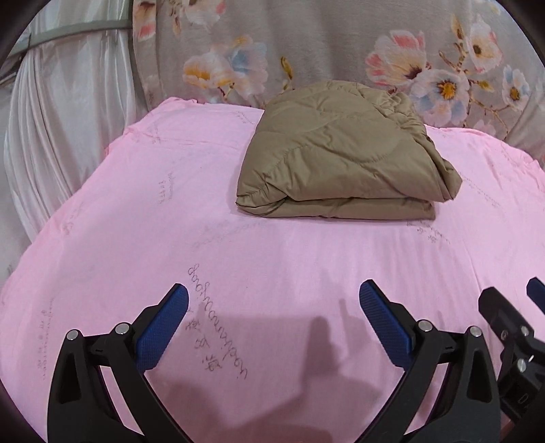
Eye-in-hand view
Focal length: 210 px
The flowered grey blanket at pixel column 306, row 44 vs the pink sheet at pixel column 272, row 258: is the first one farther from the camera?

Yes

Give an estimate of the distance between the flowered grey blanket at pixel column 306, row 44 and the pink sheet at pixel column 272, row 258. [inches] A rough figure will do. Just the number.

21

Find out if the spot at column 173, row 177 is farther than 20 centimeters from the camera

Yes

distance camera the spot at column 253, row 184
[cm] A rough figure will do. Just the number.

22

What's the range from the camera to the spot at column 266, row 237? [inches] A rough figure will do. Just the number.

8

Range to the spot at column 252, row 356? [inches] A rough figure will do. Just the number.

5

